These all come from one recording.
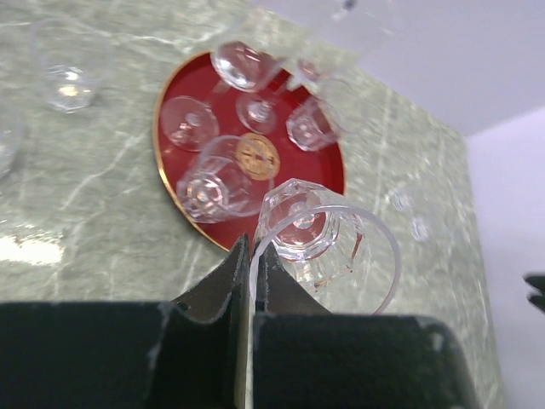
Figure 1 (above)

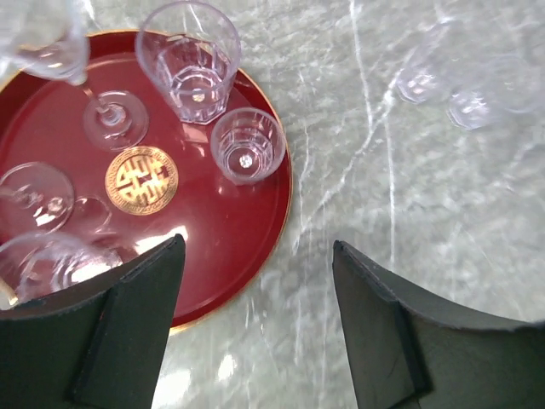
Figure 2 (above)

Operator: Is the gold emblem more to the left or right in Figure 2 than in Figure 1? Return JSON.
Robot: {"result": "left"}
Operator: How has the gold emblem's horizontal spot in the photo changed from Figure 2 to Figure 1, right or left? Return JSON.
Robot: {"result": "right"}
